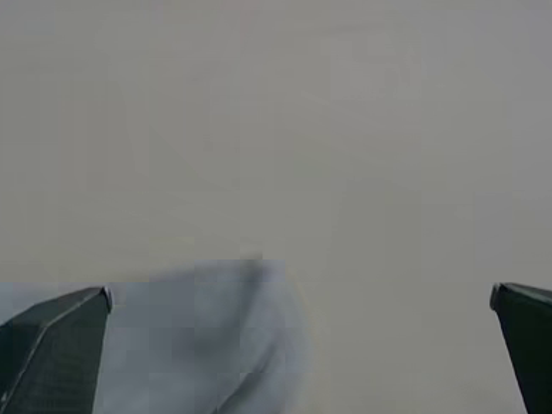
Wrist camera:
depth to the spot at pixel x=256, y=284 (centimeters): 22
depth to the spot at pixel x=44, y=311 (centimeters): 8
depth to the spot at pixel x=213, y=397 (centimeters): 18
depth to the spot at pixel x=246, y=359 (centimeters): 20
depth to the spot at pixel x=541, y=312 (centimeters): 9
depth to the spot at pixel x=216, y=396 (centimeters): 18
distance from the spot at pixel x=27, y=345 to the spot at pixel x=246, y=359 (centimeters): 14
